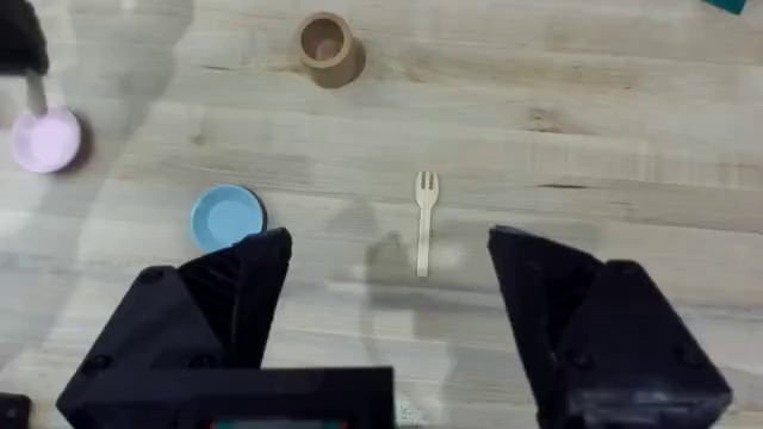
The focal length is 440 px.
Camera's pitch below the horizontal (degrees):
86
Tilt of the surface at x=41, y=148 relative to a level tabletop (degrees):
6
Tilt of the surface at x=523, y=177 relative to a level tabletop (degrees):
0
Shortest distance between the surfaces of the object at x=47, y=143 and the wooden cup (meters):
0.261
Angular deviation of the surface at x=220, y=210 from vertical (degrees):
87
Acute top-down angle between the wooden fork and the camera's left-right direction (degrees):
90
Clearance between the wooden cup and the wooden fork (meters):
0.122
